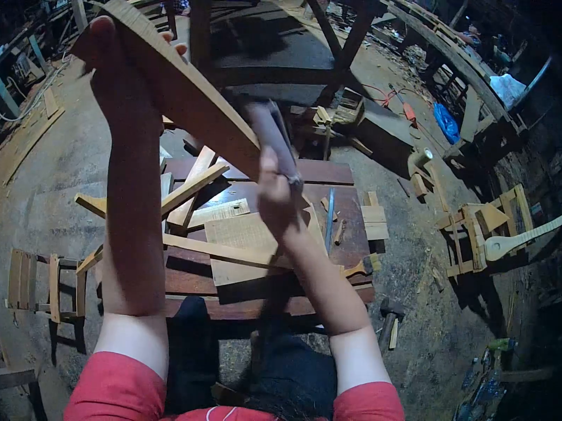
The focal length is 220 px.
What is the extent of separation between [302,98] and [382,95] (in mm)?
766

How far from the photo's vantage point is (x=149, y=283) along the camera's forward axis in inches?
7.30

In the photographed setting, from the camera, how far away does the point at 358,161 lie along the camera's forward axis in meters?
0.962

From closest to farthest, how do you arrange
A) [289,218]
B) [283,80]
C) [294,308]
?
[289,218], [294,308], [283,80]

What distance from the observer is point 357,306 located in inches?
10.91

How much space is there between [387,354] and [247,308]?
0.616 metres

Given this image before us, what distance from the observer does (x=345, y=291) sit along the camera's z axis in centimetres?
28.5

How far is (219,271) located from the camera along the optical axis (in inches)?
19.55

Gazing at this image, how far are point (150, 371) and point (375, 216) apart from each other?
0.817 metres

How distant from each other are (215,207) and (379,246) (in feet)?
2.161

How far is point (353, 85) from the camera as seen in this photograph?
1264 millimetres

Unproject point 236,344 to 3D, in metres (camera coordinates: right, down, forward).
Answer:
(-0.128, 0.414, 0.563)

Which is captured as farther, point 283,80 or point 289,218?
point 283,80

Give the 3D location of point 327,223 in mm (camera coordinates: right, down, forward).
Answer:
(150, 41, 676)

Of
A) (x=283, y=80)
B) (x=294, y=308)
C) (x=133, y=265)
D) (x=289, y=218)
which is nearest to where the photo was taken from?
(x=133, y=265)

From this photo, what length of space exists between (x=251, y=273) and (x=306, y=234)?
0.913 feet

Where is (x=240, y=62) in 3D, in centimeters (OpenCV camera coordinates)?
(-22.7, -92.6, 109.5)

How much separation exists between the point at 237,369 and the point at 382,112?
124.1 cm

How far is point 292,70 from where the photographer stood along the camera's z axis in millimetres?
1103

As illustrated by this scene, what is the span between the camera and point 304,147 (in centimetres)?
90.2

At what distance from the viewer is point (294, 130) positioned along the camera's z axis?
34.80 inches

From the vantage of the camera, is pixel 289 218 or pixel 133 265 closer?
pixel 133 265
